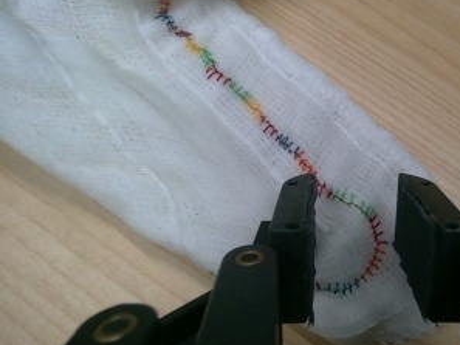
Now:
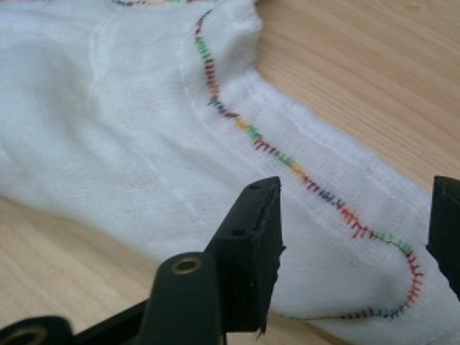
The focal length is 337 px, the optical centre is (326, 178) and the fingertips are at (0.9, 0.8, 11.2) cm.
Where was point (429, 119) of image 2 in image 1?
[446, 58]
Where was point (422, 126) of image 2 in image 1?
[437, 65]
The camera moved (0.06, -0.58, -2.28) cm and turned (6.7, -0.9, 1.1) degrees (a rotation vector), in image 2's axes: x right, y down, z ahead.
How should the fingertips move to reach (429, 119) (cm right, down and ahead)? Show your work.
Match in image 1: (446, 58)
Lens distortion: small
With the camera's turn undone = (446, 58) rotated by (-6.7, 0.9, -1.1) degrees = (446, 98)
Shift in y = 98 - 119 = -21 px
Pixels from centre = 98 - 178 = -80 px
Depth = (focal length × move down - pixels from centre × move ahead) / shift = (337 × (-0.58) - (-80) × (-2.28)) / (-21) = (-195.46 - 182.4) / (-21) = -377.86 / (-21) = 18.0 cm
Right of the camera = (x - centre x) × depth / focal length = (429 - 326) × 18.0 / 337 = 5.5 cm
Down from the camera = (y - centre y) × depth / focal length = (119 - 178) × 18.0 / 337 = -3.2 cm
Offset = (right, down, depth) - fingertips = (5.5, -3.2, 18.0) - (0.9, 0.8, 11.2) = (4.6, -4.0, 6.8) cm
If I closed now, would that point be between the fingertips? no
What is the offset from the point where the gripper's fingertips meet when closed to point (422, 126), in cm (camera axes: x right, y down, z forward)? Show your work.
Match in image 1: (437, 65)
Lens distortion: small
With the camera's turn undone = (437, 65) rotated by (-6.7, 0.9, -1.1) degrees = (438, 105)
Shift in y = 105 - 126 = -21 px
Pixels from centre = 105 - 178 = -73 px
Depth = (focal length × move down - pixels from centre × move ahead) / shift = (337 × (-0.58) - (-73) × (-2.28)) / (-21) = (-195.46 - 166.44) / (-21) = -361.9 / (-21) = 17.2 cm
Right of the camera = (x - centre x) × depth / focal length = (422 - 326) × 17.2 / 337 = 4.9 cm
Down from the camera = (y - centre y) × depth / focal length = (126 - 178) × 17.2 / 337 = -2.7 cm
Offset = (right, down, depth) - fingertips = (4.9, -2.7, 17.2) - (0.9, 0.8, 11.2) = (4.0, -3.5, 6.0) cm
If I closed now, would that point be between the fingertips? no
